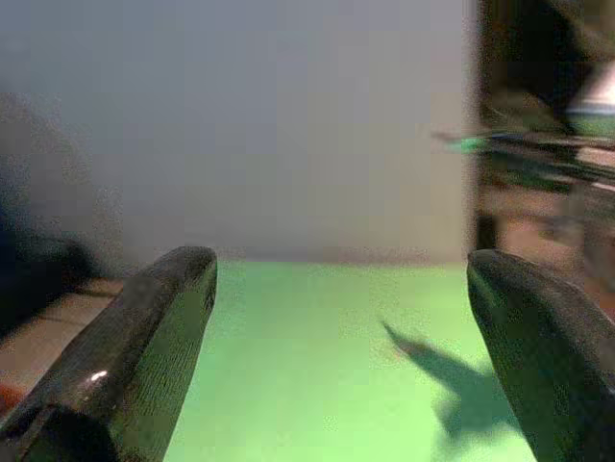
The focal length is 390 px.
What's the depth of the spot at pixel (529,372) in this frame? Give it in inches. No need to be exact. About 3 inches.
Depth comparison between the spot at pixel (207,315) and the spot at pixel (574,441): which is farther? The spot at pixel (207,315).
Compute the depth of the spot at pixel (492,356) in camera coordinates. Give it in inches. No need to be exact. About 3 inches.
Report the depth value at the spot at pixel (493,270). Give it in inches. No need to be exact. About 4 inches.
